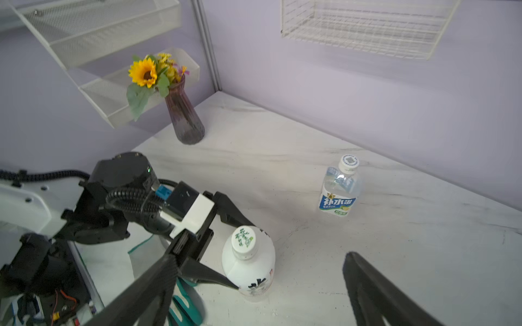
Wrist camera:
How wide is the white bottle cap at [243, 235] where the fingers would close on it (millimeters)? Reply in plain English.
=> To fit around the white bottle cap at [243, 235], the fingers should spread 27 mm.
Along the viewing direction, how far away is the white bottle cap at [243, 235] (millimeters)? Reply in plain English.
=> The distance from the camera to the white bottle cap at [243, 235] is 213 mm.
